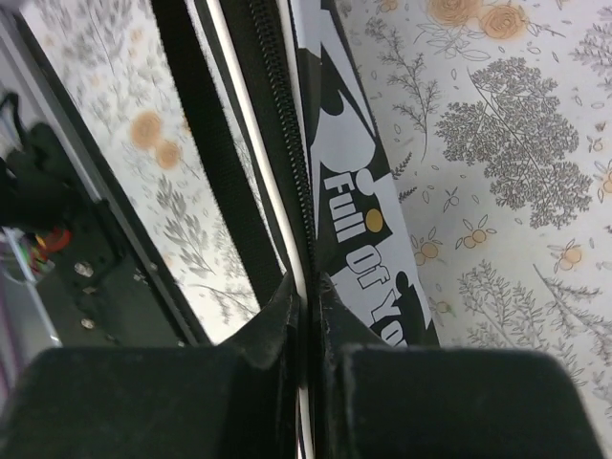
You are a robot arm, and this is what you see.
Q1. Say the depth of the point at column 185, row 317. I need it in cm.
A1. Roughly 34.1 centimeters from the viewpoint.

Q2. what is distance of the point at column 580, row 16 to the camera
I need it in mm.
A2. The camera is 267 millimeters from the point at column 580, row 16.

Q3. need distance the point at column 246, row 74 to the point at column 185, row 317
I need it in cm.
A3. I get 27.6 centimeters.

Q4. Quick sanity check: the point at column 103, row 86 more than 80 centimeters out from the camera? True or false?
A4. False

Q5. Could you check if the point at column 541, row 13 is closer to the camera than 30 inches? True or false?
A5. True

